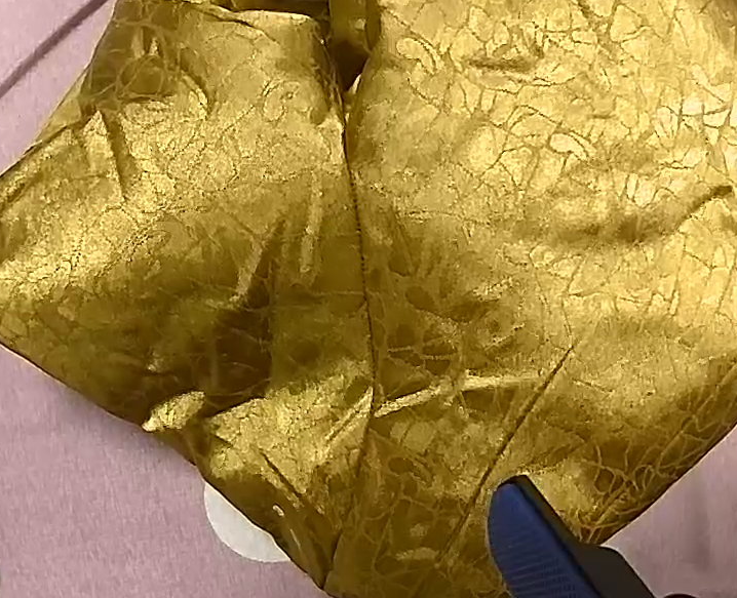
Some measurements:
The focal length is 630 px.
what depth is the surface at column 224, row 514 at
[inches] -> The depth is 12.3 in.
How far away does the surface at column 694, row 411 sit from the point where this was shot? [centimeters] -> It's 24.3 cm away.
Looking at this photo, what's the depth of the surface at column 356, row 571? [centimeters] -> The camera is 24.1 cm from the surface at column 356, row 571.
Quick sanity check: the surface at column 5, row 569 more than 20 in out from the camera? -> no
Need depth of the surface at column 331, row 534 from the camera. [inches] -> It's roughly 9.7 in from the lens.
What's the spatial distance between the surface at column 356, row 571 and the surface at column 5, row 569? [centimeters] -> They're about 21.6 cm apart.
